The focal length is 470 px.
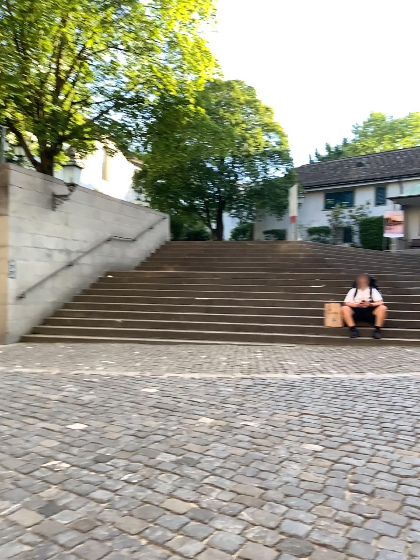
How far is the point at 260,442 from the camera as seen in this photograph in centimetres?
355

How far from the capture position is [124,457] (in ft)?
10.7

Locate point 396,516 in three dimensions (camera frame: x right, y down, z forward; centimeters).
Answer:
(97, 125, 240)

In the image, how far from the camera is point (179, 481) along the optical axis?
9.34 feet

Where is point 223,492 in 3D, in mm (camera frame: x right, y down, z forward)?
(81, 1262, 2689)

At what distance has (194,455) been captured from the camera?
129 inches

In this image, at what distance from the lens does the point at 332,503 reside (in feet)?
8.39

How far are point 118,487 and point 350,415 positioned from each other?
2.30 m

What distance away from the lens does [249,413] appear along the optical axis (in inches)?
171

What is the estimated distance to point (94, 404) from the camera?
4.68m

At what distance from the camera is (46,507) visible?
8.42ft

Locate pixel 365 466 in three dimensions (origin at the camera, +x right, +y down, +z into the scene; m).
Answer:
(1.02, 1.25, 3.04)

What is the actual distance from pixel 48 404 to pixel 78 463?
5.69ft

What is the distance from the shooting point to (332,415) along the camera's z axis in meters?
4.22

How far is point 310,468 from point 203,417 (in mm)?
1368
